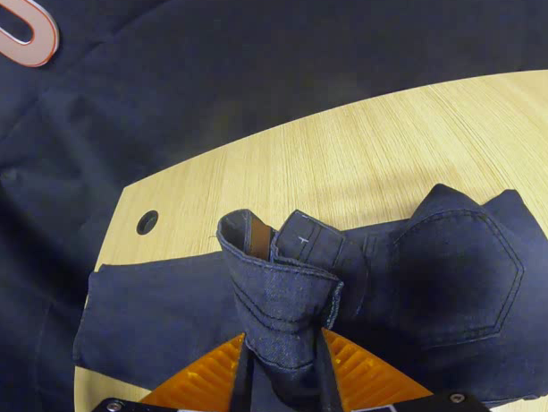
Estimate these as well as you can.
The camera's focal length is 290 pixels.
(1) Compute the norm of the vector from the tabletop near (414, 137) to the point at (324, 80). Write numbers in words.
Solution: eighteen centimetres
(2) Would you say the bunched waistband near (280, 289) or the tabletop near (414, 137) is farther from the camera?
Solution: the tabletop
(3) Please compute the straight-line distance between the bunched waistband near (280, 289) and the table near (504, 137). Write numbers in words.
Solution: thirty-nine centimetres
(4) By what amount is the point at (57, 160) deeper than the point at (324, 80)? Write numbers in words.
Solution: sixteen centimetres
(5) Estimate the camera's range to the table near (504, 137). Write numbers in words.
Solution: twenty-nine centimetres
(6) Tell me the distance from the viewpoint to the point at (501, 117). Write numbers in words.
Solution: thirty-one centimetres
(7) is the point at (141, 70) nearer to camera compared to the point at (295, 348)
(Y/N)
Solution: N
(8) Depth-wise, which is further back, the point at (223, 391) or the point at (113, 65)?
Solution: the point at (113, 65)
